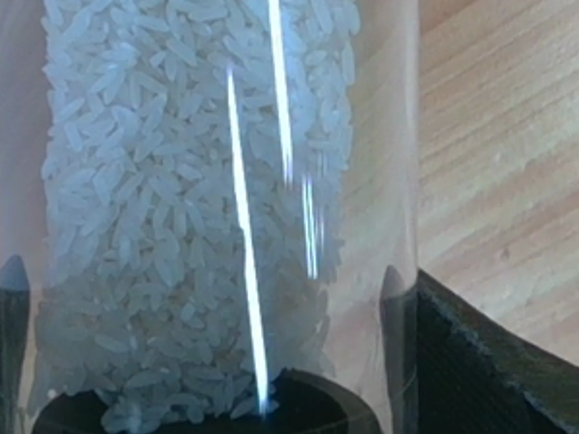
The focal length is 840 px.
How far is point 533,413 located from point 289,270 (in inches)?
1.44

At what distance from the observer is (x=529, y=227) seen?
184 mm

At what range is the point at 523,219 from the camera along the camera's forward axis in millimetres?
184

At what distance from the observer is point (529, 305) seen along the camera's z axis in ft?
0.627

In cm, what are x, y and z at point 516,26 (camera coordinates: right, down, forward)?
(4.4, -3.8, 16.8)

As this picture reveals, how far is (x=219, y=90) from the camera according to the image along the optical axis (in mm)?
107

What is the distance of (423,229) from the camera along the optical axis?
0.607 feet

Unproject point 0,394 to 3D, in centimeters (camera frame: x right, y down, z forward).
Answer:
(-4.1, 2.5, 11.5)

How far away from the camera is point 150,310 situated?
11.0 cm

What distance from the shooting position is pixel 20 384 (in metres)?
0.114

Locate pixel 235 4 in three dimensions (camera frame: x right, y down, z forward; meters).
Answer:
(-0.007, -0.027, 0.106)

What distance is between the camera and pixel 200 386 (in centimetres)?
10.9

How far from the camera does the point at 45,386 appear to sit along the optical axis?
0.113 m
